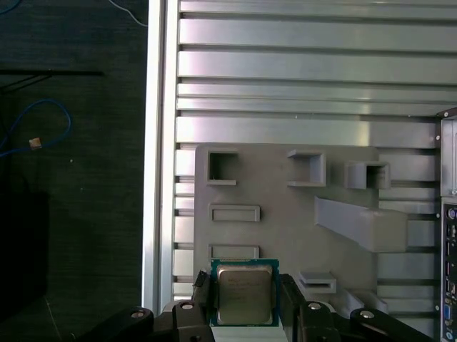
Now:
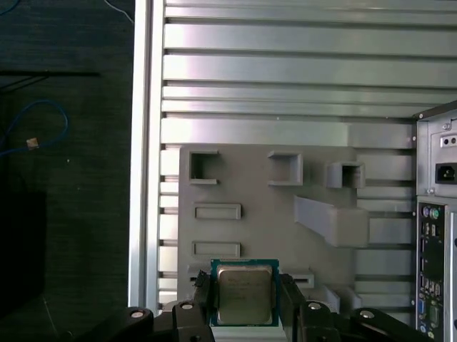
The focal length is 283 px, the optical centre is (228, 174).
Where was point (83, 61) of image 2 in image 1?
[86, 60]
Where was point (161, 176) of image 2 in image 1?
[175, 176]
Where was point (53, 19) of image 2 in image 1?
[56, 18]
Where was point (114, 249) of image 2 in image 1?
[118, 249]
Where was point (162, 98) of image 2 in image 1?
[177, 96]
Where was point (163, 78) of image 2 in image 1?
[178, 75]
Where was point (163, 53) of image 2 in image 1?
[178, 49]
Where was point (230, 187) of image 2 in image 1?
[248, 188]
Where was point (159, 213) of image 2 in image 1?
[174, 215]
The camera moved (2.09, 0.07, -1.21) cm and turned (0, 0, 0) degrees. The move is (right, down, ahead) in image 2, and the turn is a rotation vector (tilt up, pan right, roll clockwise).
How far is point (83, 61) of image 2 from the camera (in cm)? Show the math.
Match in image 1: (86, 60)
Lens distortion: small
With the camera's turn undone = (86, 60) rotated by (0, 0, 0) degrees = (86, 60)
Shift in x = 86 - 83 = 3 px, too small to triangulate
Depth by eye ≈ 120.7 cm
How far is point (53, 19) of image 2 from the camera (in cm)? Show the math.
Match in image 1: (56, 18)
Lens distortion: small
With the camera's turn undone = (56, 18) rotated by (0, 0, 0) degrees = (56, 18)
Shift in x = 56 - 53 = 3 px, too small to triangulate
Depth by eye ≈ 121.0 cm
